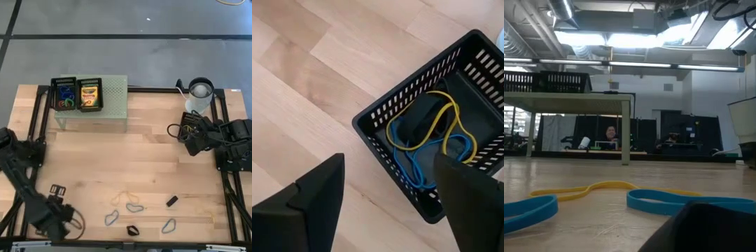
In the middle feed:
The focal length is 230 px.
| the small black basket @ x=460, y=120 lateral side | Right. |
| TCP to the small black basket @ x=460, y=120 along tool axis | 14.5 centimeters. |
